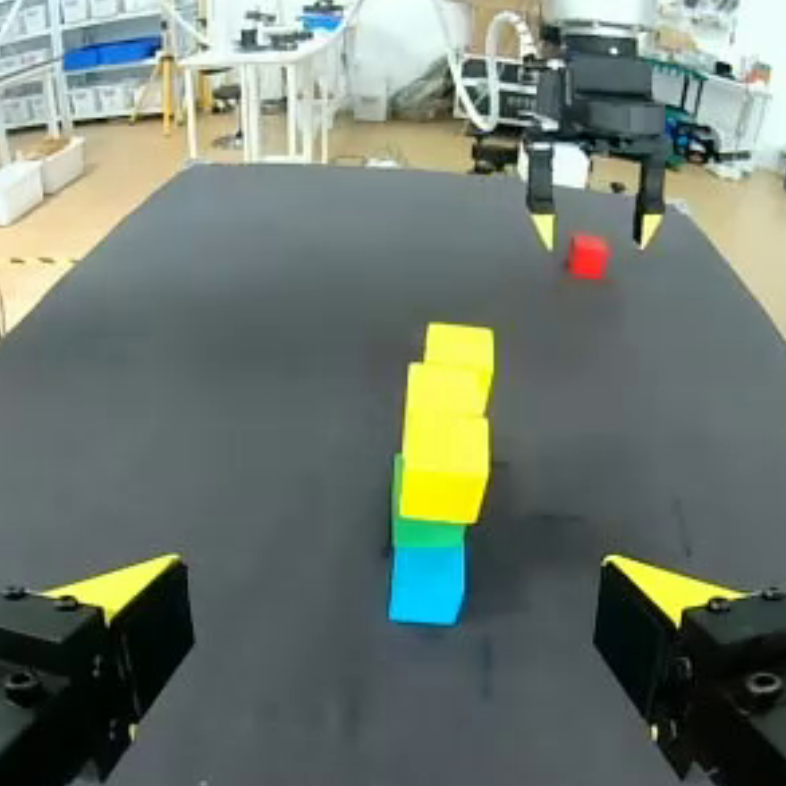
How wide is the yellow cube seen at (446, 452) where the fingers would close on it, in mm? Approx. 30 mm
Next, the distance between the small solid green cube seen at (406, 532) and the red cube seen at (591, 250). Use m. Approx. 0.355 m
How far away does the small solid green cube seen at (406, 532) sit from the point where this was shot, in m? Approx. 0.232 m
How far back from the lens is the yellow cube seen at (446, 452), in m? Approx. 0.204 m
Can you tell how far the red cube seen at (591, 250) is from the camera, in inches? Approx. 19.4 in
